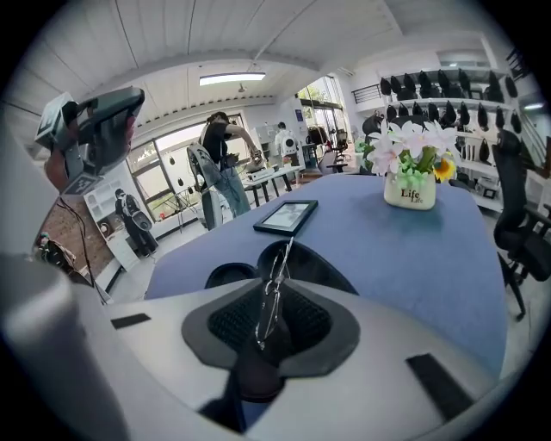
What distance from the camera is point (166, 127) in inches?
97.99

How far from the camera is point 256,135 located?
3293 millimetres

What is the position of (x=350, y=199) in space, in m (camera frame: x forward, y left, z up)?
(0.337, -0.221, 0.051)

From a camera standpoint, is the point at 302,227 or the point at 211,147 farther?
the point at 211,147

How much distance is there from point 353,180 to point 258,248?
469 mm

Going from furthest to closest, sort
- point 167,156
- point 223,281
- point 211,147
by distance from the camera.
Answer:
point 167,156, point 211,147, point 223,281

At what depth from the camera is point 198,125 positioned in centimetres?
306.4

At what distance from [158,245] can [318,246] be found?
13.413ft

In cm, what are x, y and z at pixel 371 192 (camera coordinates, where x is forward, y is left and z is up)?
(33.6, -29.8, 7.6)

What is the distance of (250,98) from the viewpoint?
3110 millimetres

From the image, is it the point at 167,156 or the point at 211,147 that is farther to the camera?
the point at 167,156

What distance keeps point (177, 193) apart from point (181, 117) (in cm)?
210.6

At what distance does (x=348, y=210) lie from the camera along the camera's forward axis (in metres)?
0.292

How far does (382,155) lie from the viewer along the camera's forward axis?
195mm

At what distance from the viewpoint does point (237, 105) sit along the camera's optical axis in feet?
9.994

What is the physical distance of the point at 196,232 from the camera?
2854 mm

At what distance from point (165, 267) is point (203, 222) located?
2716 millimetres
